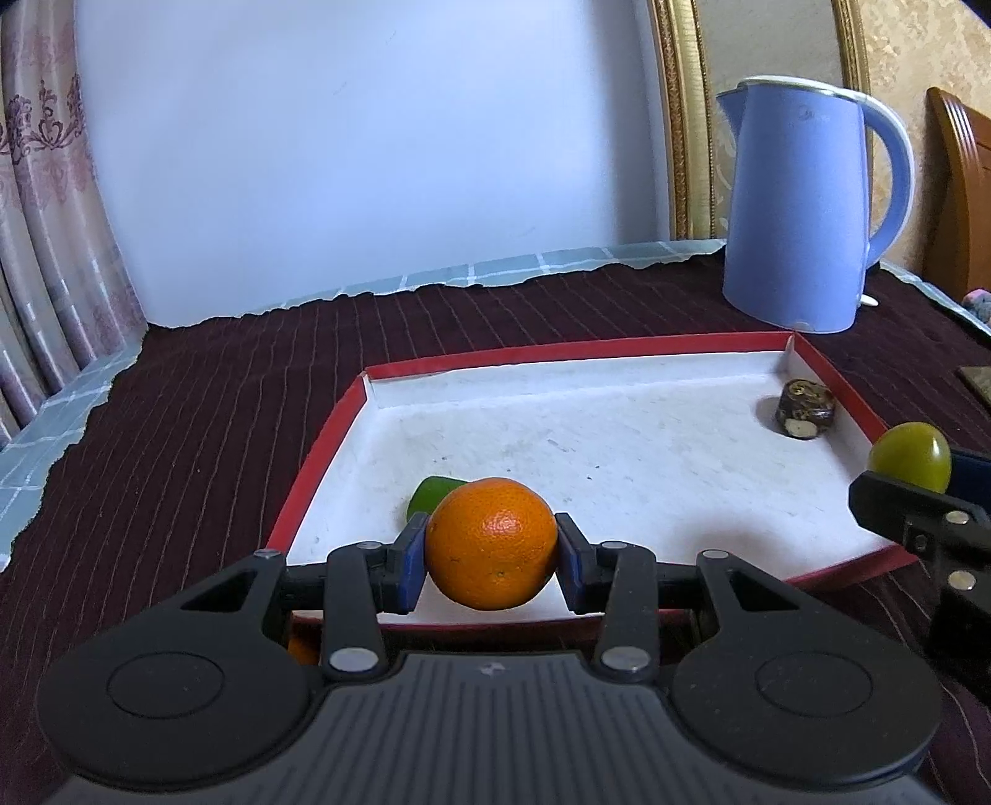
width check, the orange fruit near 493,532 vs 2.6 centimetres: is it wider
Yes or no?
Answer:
Yes.
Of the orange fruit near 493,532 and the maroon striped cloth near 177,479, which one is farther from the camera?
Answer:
The maroon striped cloth.
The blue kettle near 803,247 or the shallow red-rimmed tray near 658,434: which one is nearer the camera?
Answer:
The shallow red-rimmed tray.
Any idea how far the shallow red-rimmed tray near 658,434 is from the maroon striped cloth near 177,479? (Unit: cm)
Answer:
About 35.1 centimetres.
